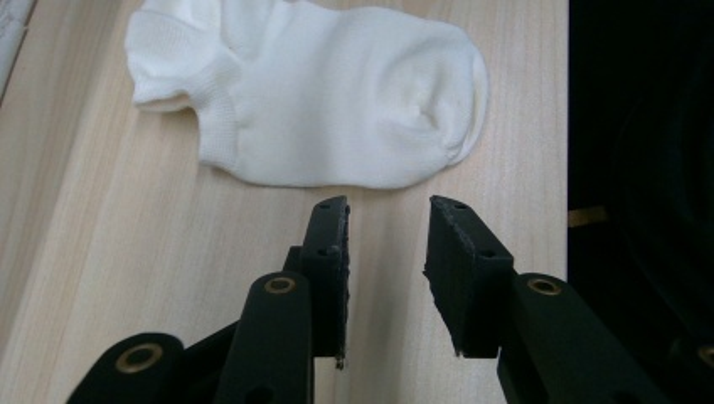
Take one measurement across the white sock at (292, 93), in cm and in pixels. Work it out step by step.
Real span ≈ 14.3 cm
Edges: (136, 90), (486, 97)
Apparent span = √((486 − 136)² + (97 − 90)²) = 350 px
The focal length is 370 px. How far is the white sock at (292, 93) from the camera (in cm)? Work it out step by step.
Distance from the camera = focal length × real span / apparent span = 370 × 14.3 / 350 = 15.1 cm
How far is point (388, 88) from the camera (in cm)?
15.7
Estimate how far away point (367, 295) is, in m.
0.139
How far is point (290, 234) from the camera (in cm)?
14.5
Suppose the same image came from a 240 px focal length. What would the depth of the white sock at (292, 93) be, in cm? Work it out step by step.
Distance from the camera = focal length × real span / apparent span = 240 × 14.3 / 350 = 9.8 cm
